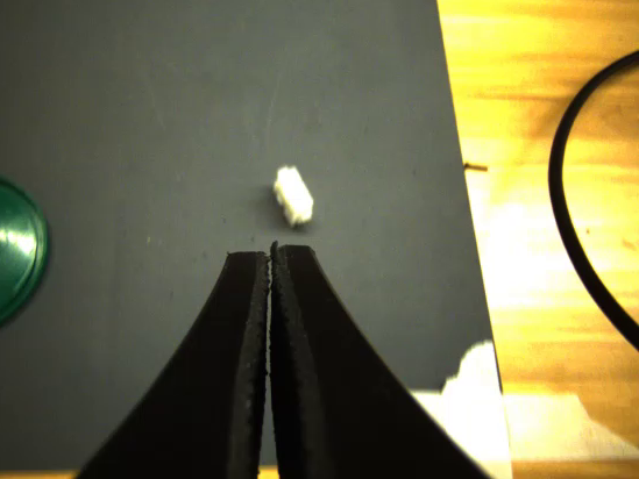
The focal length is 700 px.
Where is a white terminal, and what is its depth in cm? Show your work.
Pixel: (291, 191)
Edges: (278, 202), (306, 188)
Size in pixels = sqrt((306 - 278)**2 + (202 - 188)**2) = 31 px
Physical size ~ 1.5 cm
Distance from the camera = focal length * physical size / size in pixels = 700 * 1.5 / 31 = 33.9 cm
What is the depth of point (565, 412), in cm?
29.8
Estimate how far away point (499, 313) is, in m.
0.315
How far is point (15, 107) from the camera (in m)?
0.346
